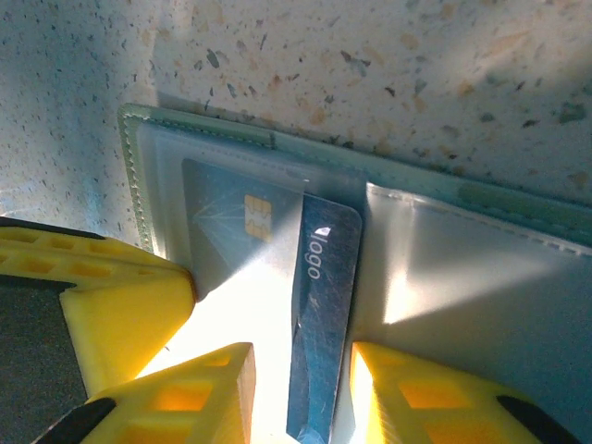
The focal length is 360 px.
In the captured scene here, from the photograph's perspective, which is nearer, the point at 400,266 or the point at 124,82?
the point at 400,266

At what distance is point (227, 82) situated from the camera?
3.59 inches

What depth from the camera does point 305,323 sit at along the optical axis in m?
0.095

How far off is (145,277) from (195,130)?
0.044 metres

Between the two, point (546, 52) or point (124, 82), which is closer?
point (546, 52)

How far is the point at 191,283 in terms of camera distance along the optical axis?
0.119 m

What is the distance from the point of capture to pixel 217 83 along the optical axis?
0.093 m

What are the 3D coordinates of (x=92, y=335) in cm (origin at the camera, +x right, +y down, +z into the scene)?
(-4.9, 2.7, 8.7)

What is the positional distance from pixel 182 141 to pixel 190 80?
0.016 meters

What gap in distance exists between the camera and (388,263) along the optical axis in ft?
0.250

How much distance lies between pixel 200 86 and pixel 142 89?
0.028m

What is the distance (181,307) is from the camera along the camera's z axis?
0.370ft

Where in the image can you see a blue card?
(324, 268)

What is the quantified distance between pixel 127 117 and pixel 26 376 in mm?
82

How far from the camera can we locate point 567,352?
0.202ft

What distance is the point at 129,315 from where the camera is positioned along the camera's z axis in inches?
3.76

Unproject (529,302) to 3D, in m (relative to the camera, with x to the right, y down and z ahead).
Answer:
(0.040, 0.013, 0.063)
